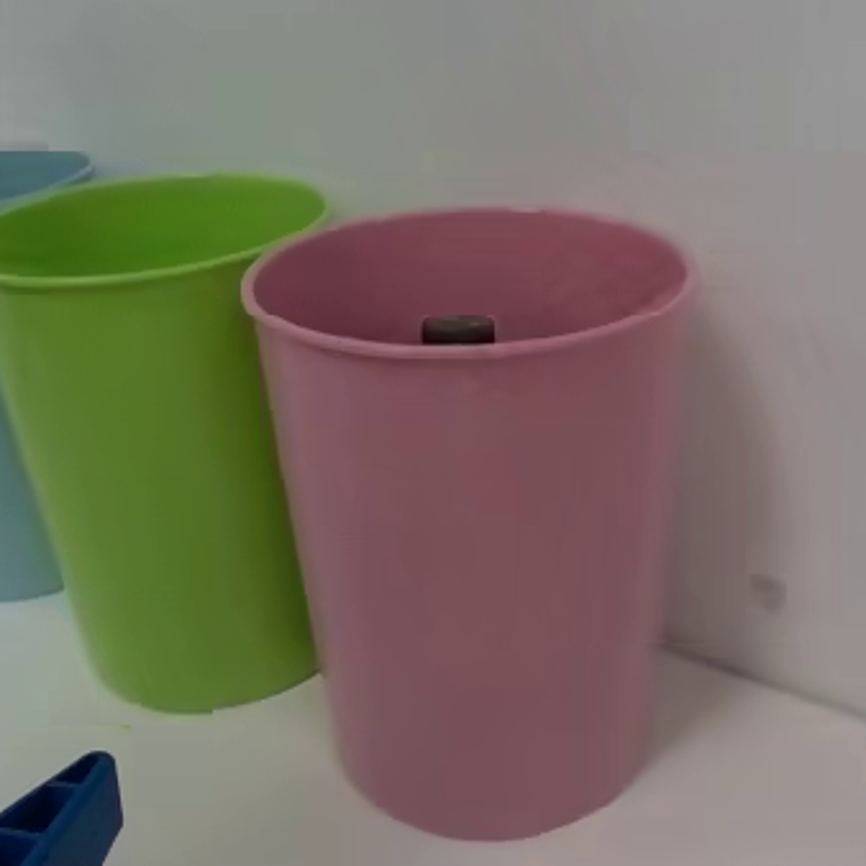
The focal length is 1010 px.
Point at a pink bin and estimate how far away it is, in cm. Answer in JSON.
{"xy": [485, 585], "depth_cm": 35.3}
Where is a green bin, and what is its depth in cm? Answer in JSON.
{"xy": [126, 362], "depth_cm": 39.7}
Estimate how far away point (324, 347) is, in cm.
31.5
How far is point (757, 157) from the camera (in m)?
0.394
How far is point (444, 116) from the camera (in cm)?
45.9
